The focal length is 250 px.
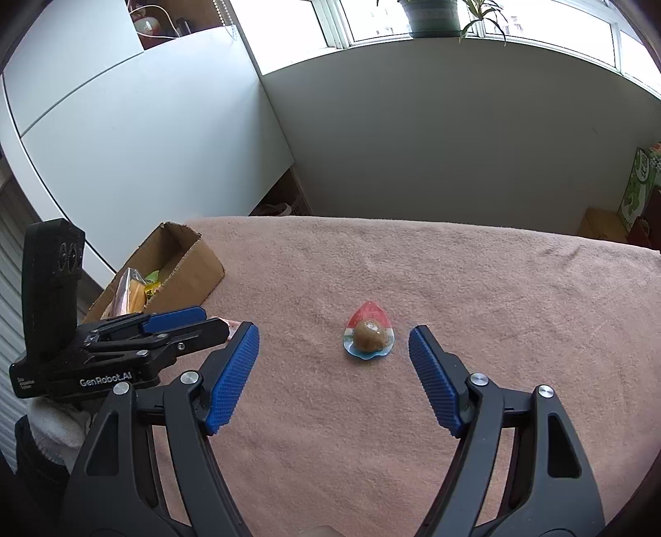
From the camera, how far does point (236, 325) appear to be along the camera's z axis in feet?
0.797

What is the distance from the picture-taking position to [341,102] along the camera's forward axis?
1.889 feet

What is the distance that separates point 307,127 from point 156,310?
2.114ft

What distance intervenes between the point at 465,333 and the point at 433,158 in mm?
565

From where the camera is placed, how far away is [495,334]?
0.532 ft

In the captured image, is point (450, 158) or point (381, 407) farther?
point (450, 158)

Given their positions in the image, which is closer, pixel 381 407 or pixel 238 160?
pixel 381 407

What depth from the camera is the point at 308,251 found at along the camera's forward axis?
285 millimetres

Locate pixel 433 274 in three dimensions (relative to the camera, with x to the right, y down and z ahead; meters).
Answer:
(0.092, 0.012, 0.217)

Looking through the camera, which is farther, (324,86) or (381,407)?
(324,86)

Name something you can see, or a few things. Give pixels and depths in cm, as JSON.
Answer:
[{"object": "wrapped brown candy", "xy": [370, 335], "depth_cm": 18.3}]

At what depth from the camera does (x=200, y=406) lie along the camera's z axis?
6.3cm

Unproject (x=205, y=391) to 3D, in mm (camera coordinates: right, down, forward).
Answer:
(-41, 43, 68)

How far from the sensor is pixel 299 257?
11.15 inches

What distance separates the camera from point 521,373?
0.438 ft

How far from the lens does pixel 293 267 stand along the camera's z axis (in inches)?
10.85

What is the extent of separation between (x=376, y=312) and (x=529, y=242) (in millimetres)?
174

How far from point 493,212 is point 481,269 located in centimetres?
57.0
